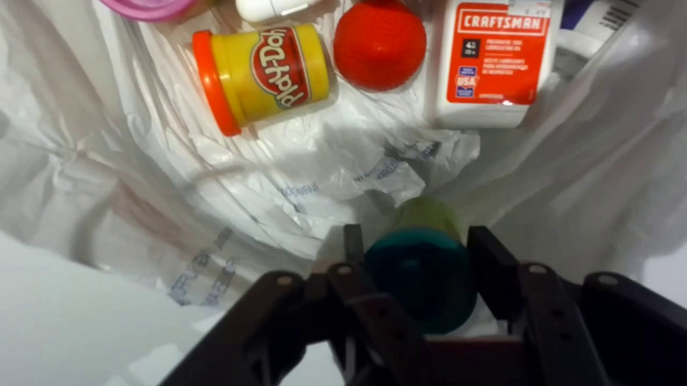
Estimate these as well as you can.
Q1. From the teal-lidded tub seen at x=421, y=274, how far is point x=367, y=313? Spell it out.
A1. fifty-eight millimetres

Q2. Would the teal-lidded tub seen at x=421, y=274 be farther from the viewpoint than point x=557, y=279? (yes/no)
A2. yes

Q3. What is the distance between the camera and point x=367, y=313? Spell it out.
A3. ninety-five millimetres

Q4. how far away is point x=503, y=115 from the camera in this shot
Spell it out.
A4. one hundred ninety-four millimetres

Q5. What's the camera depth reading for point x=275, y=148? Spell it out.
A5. two hundred twenty-four millimetres

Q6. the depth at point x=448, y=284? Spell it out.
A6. one hundred forty-seven millimetres

